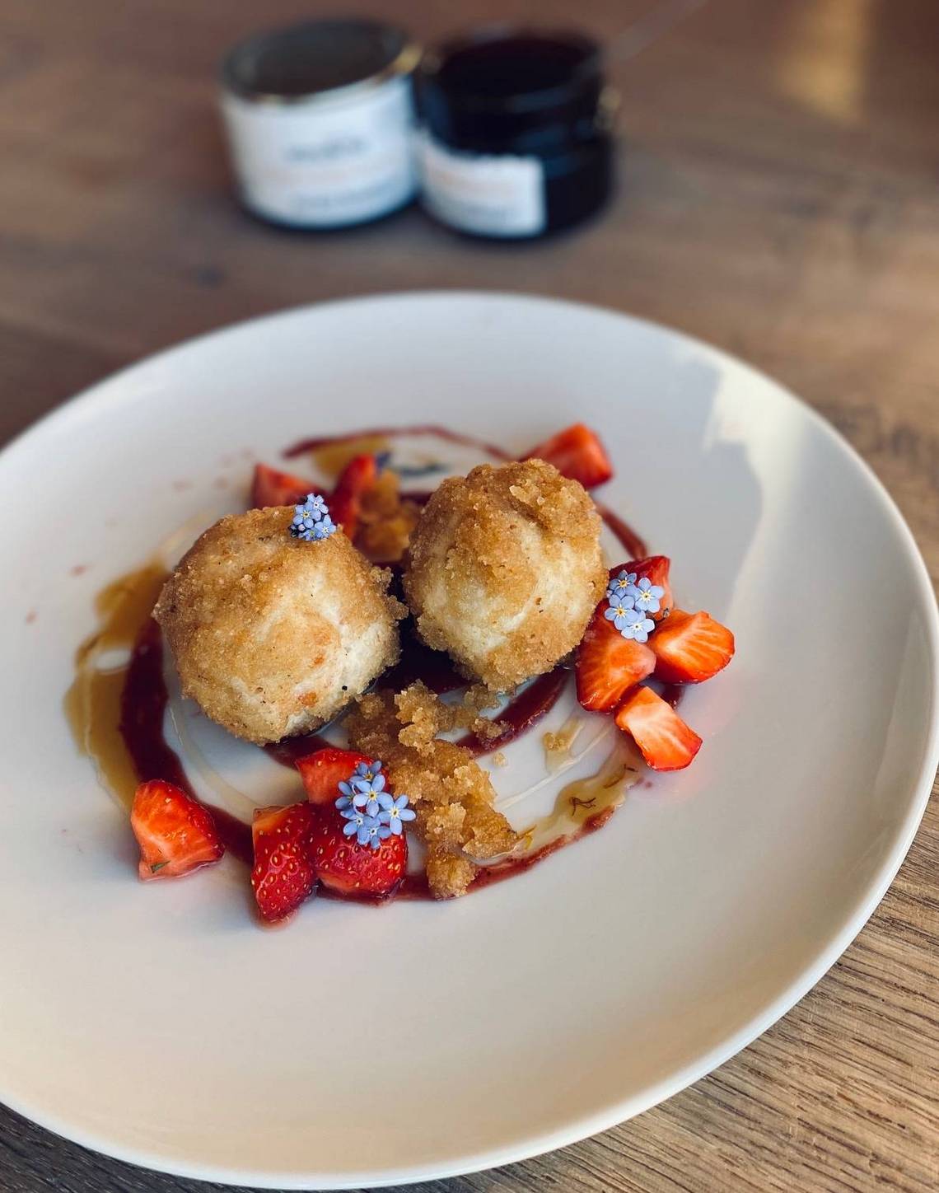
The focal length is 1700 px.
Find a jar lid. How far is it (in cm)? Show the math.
Pixel: (318, 60)
Edge pixels: (222, 74), (415, 45)
Span in the image = sqrt((415 - 222)^2 + (74 - 45)^2) = 195 px
Actual span: about 6.8 cm
Distance from the camera = focal length * actual span / span in the image = 1700 * 6.8 / 195 = 59.3 cm
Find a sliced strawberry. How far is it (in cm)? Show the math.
Pixel: (283, 858)
Edge pixels: (276, 919), (291, 804)
Span in the image = sqrt((291 - 276)^2 + (919 - 804)^2) = 116 px
Actual span: about 2.7 cm
Distance from the camera = focal length * actual span / span in the image = 1700 * 2.7 / 116 = 39.6 cm
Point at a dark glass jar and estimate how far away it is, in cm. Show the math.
Pixel: (515, 132)
Edge pixels: (500, 236), (526, 29)
Span in the image = sqrt((526 - 500)^2 + (236 - 29)^2) = 209 px
Actual span: about 7.1 cm
Distance from the camera = focal length * actual span / span in the image = 1700 * 7.1 / 209 = 57.8 cm
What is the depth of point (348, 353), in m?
0.53
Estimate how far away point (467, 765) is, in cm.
41.2
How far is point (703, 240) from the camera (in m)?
0.60
